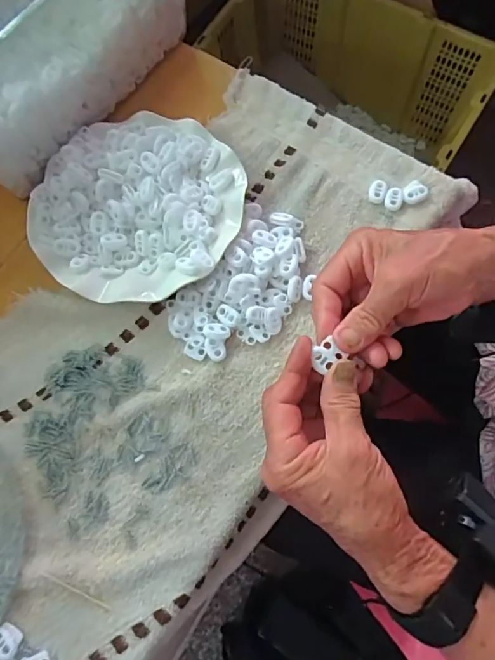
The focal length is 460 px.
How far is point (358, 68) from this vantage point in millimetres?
937

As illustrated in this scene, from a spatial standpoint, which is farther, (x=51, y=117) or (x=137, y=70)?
(x=137, y=70)

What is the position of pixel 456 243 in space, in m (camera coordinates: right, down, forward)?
(0.134, -0.055, 0.296)

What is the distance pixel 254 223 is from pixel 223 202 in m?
0.033

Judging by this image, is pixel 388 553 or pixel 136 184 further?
pixel 136 184

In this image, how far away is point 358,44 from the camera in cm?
89.7

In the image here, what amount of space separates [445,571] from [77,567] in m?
0.253

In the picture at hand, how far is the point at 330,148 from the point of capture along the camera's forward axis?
0.431 meters

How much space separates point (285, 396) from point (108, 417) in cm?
16.1

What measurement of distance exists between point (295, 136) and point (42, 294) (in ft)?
0.897

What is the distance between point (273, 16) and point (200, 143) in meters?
0.692

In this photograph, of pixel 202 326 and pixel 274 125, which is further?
pixel 274 125

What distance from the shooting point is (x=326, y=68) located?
0.968 m

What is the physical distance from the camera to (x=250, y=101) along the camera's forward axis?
452mm

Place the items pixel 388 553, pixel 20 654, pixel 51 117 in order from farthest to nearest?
pixel 51 117 → pixel 20 654 → pixel 388 553

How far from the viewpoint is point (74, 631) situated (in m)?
0.330

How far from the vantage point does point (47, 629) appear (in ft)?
1.085

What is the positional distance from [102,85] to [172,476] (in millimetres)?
352

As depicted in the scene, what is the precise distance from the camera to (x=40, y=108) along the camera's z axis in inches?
14.79

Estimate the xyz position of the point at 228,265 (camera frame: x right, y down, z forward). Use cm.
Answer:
(-1.6, -5.4, 38.7)

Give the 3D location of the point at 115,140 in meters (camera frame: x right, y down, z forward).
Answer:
(-0.116, -0.167, 0.407)

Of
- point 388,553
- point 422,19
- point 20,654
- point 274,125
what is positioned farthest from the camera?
point 422,19

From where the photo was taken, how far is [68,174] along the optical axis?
396mm
